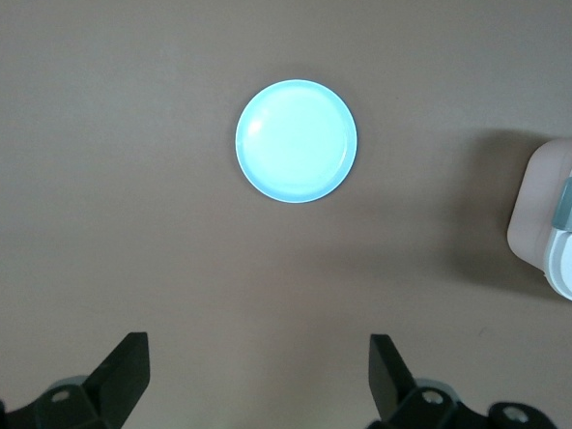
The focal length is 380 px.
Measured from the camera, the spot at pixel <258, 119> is 579 millimeters away.
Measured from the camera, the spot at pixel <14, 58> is 568 millimeters away.
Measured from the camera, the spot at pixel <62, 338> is 644 millimeters away.
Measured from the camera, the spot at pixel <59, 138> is 588 millimeters away.
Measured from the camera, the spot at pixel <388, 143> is 593 millimeters away.
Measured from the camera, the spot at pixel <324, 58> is 571 millimeters away.
